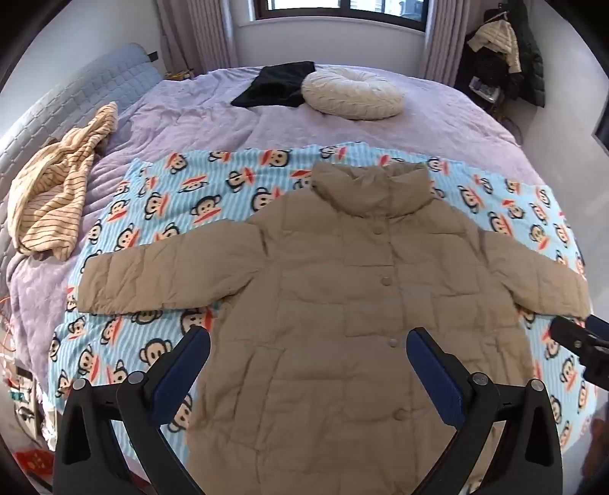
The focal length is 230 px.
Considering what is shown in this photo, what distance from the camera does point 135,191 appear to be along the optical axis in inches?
22.86

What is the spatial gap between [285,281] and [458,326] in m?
0.278

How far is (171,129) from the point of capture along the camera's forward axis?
0.874 meters

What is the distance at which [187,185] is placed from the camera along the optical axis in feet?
1.860

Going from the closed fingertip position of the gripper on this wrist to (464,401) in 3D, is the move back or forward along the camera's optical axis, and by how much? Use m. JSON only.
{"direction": "back", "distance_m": 0.076}

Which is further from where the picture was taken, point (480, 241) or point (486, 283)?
point (480, 241)

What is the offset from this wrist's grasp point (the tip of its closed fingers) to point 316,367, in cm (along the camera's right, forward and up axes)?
(1.3, 15.7, -10.6)

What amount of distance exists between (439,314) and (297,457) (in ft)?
0.913

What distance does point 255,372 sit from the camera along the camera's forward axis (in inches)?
11.57

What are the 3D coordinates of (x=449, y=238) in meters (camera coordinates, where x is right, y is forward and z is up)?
(0.264, 0.374, 0.040)

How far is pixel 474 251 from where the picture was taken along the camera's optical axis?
0.346 m

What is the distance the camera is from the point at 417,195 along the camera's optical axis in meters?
0.397

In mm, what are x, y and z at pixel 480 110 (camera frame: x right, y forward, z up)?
(827, 710, 712)

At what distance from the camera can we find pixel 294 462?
0.209 meters

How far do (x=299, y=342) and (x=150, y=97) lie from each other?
1616 millimetres

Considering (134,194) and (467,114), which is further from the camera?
(467,114)

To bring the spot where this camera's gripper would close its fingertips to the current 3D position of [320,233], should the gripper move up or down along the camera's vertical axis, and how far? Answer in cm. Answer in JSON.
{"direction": "up", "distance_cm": 8.3}

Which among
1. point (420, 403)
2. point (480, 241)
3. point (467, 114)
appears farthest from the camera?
point (467, 114)

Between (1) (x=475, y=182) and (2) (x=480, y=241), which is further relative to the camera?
(1) (x=475, y=182)

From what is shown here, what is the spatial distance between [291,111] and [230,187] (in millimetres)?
451

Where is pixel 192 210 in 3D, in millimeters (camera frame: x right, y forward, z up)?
(-278, 521, 123)

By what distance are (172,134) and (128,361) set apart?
0.961 metres

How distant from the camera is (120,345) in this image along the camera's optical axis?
349mm

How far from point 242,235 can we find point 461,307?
1.303ft

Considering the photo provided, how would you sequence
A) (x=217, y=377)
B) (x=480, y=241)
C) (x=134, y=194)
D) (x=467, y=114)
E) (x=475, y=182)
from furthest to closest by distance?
(x=467, y=114), (x=134, y=194), (x=475, y=182), (x=480, y=241), (x=217, y=377)

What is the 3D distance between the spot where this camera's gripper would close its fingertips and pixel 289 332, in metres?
0.210

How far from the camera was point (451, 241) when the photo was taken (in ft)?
1.210
